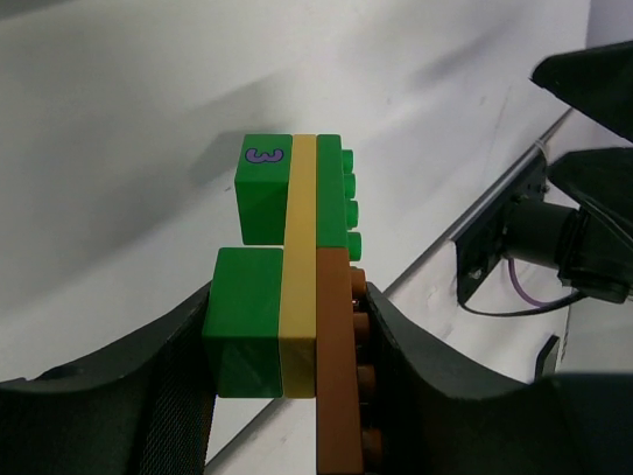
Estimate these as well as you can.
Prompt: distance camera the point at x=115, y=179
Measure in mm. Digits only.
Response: 176

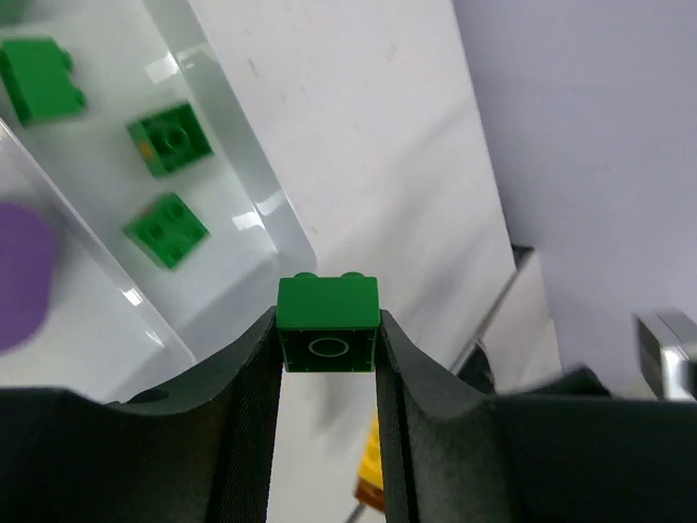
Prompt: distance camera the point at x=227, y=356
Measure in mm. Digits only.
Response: 98

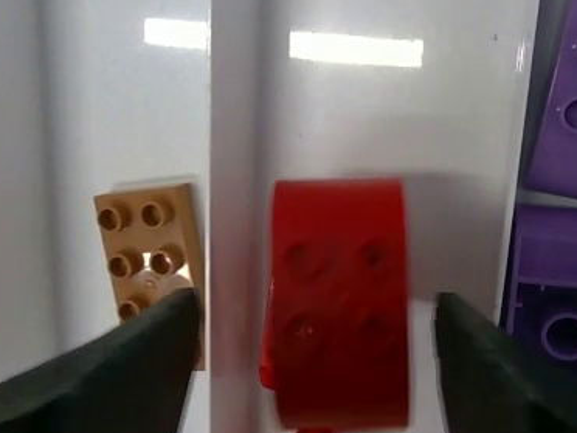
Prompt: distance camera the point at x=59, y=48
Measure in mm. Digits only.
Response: 209

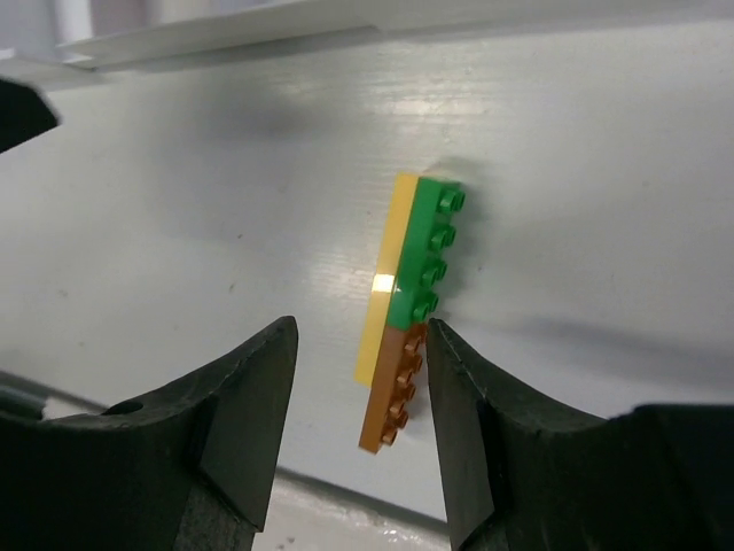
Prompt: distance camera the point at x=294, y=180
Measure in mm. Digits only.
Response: 237

